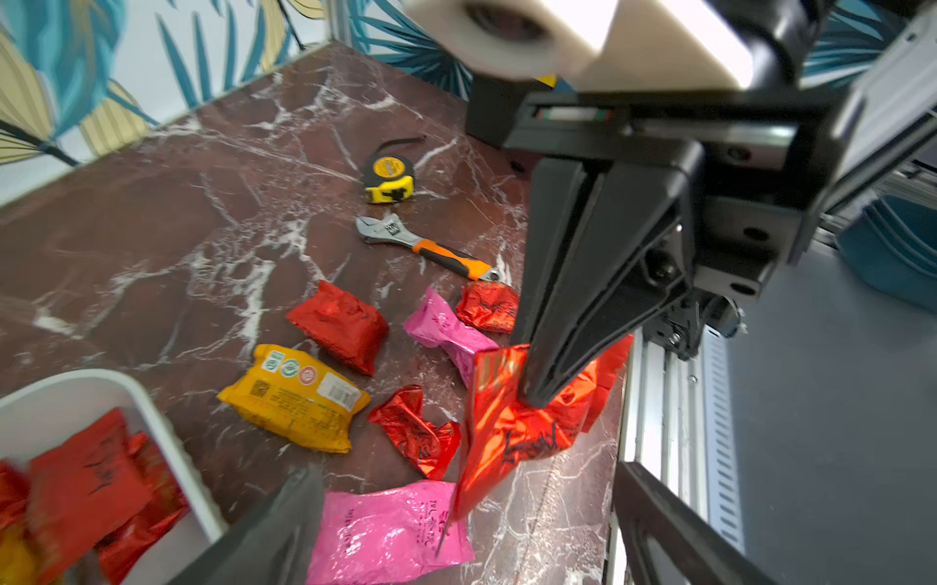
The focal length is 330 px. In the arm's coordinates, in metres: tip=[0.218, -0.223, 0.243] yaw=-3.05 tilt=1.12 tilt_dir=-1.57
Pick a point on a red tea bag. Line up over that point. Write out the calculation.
Red tea bag: pixel (513, 431)
Going straight down, the gripper lands at: (459, 484)
Offset right in the picture ≈ 0.017 m
Offset up in the picture ≈ 0.015 m
Picture right, in the arm's axes = (cos(yaw), sin(yaw)) = (cos(-3.05), sin(-3.05)) = (-0.996, -0.091)
Picture up, in the arm's axes = (-sin(yaw), cos(yaw)) = (0.091, -0.996)
Move = offset right × picture right + offset up × picture up = 0.017 × (-0.996, -0.091) + 0.015 × (0.091, -0.996) = (-0.016, -0.016) m
New position = tip + move = (0.218, -0.223) + (-0.016, -0.016) = (0.202, -0.239) m
Length of the move = √((-0.016)² + (-0.016)²) = 0.023 m
Already lined up (within 0.02 m)? 0.023 ≥ 0.02, so no
